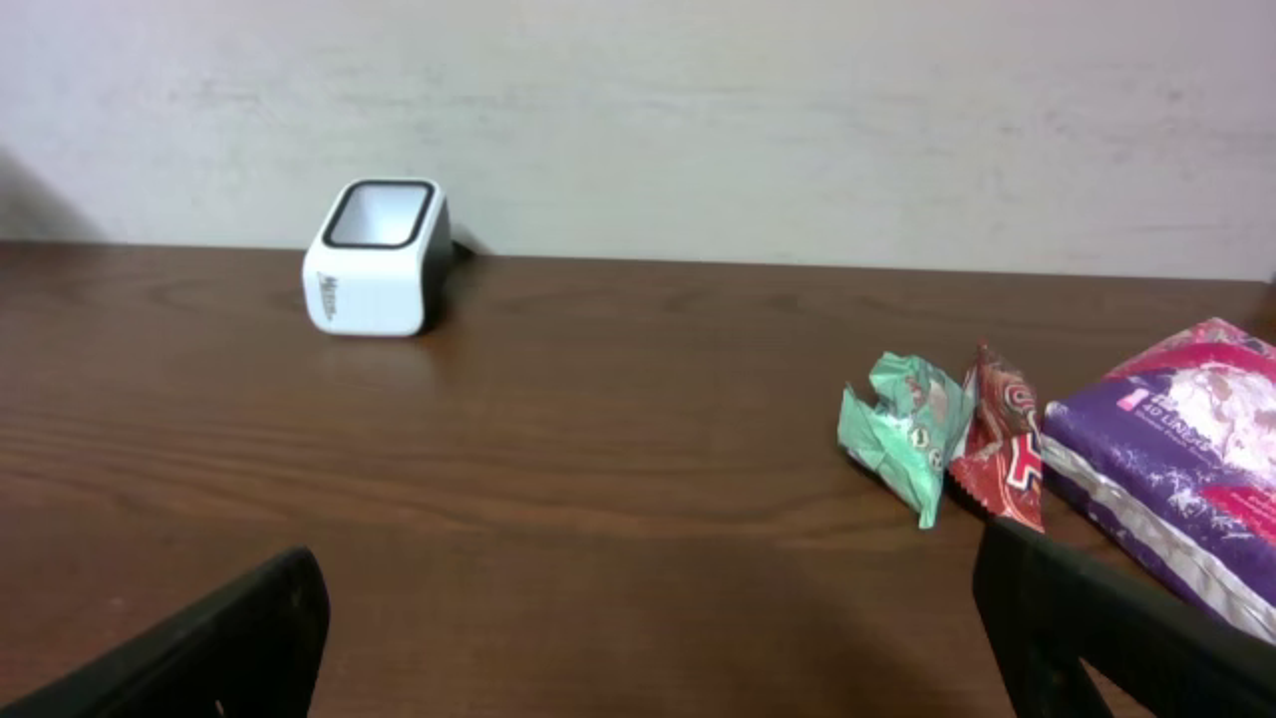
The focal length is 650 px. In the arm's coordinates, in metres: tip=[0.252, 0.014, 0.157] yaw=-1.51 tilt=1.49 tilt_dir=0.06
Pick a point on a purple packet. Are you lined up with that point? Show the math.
Purple packet: at (1181, 457)
Going straight down, the gripper lands: below the picture
Gap right in the picture ≈ 0.243 m
Gap up in the picture ≈ 0.164 m
Picture right, in the arm's axes = (cos(yaw), sin(yaw)) = (cos(-1.51), sin(-1.51)) = (0.061, -0.998)
Picture up, in the arm's axes = (-sin(yaw), cos(yaw)) = (0.998, 0.061)
Move = gap right * picture right + gap up * picture up = 0.243 * (0.061, -0.998) + 0.164 * (0.998, 0.061) = (0.178, -0.233) m
New position = tip + move = (0.252, 0.014) + (0.178, -0.233) = (0.430, -0.219) m
Length of the move = sqrt(0.178^2 + (-0.233)^2) = 0.293 m
Lined up (within 0.02 m)? 0.293 >= 0.02, so no
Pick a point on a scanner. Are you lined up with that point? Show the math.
Scanner: at (375, 254)
Going straight down, the gripper lands: below the picture
Gap right in the picture ≈ -0.187 m
Gap up in the picture ≈ 0.377 m
Picture right, in the arm's axes = (cos(yaw), sin(yaw)) = (cos(-1.51), sin(-1.51)) = (0.061, -0.998)
Picture up, in the arm's axes = (-sin(yaw), cos(yaw)) = (0.998, 0.061)
Move = gap right * picture right + gap up * picture up = -0.187 * (0.061, -0.998) + 0.377 * (0.998, 0.061) = (0.365, 0.210) m
New position = tip + move = (0.252, 0.014) + (0.365, 0.210) = (0.617, 0.224) m
Length of the move = sqrt(0.365^2 + 0.210^2) = 0.421 m
Lined up (within 0.02 m)? 0.421 >= 0.02, so no
